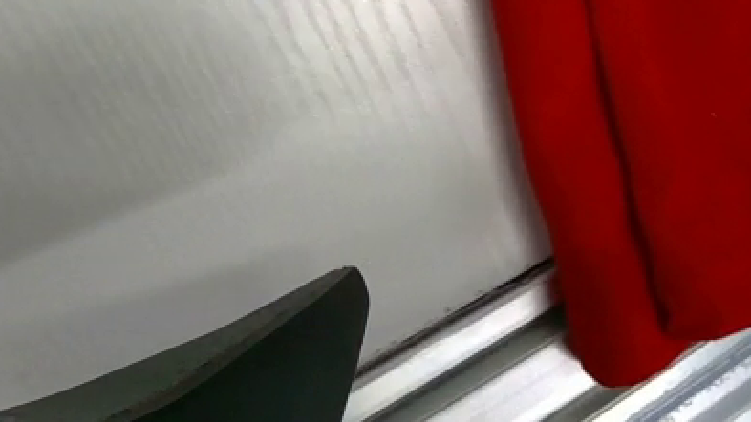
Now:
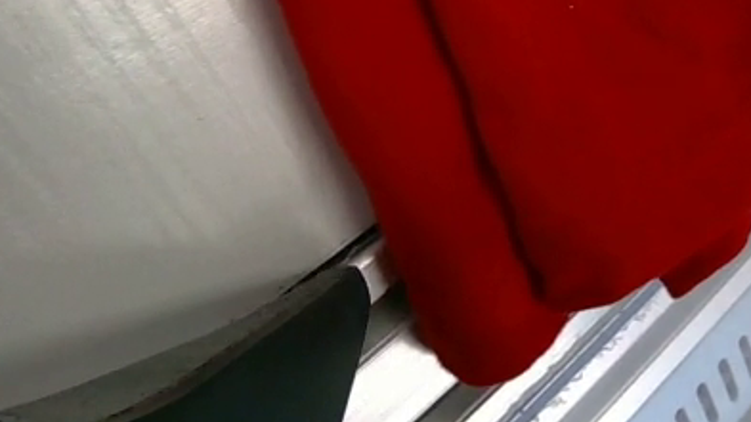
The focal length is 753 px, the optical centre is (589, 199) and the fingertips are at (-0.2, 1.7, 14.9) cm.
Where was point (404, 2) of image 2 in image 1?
[591, 98]
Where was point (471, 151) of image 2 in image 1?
[625, 211]
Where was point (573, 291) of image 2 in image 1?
[689, 326]
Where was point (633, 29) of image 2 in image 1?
out of view
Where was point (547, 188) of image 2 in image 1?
[679, 246]
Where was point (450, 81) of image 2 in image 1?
[616, 157]
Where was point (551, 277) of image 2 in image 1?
[674, 314]
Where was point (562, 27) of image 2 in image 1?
[705, 127]
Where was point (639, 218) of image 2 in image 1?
[750, 280]
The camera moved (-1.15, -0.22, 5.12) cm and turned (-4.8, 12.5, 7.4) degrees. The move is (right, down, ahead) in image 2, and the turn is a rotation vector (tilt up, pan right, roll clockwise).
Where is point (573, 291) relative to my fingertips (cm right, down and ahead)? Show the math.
Same point in image 1: (689, 326)
Lens distortion: small
Corrected for the turn = (689, 326) rotated by (4.8, -12.5, -7.4) degrees = (535, 258)
Parallax in x = 535 − 573 = -38 px
Pixels from centre = 535 − 589 = -54 px
Depth = (focal length × move right − pixels from centre × move ahead) ÷ parallax = (753 × (-1.15) − (-54) × 5.12) ÷ (-38) = (-865.95 − (-276.48)) ÷ (-38) = -589.47 ÷ (-38) = 15.5 cm
Right of the camera = (x − centre x) × depth ÷ focal length = (573 − 589) × 15.5 ÷ 753 = -0.3 cm
Down from the camera = (y − centre y) × depth ÷ focal length = (291 − 199) × 15.5 ÷ 753 = 1.9 cm
From the fingertips = (right, down, depth) − fingertips = (-0.3, 1.9, 15.5) − (-0.2, 1.7, 14.9) = (-0.1, 0.2, 0.6) cm
Is that point where the fingertips would close? yes
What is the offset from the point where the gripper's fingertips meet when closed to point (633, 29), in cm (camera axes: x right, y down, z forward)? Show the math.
Same point in image 1: out of view, so can't triangulate
Estimated depth ≈ 17.6 cm
Right of the camera = (x − centre x) × depth ÷ focal length = (633 − 589) × 17.6 ÷ 753 = 1.0 cm
Down from the camera = (y − centre y) × depth ÷ focal length = (29 − 199) × 17.6 ÷ 753 = -4.0 cm
From the fingertips = (right, down, depth) − fingertips = (1.0, -4.0, 17.6) − (-0.2, 1.7, 14.9) = (1.2, -5.7, 2.7) cm
Is that point where the fingertips would close? no
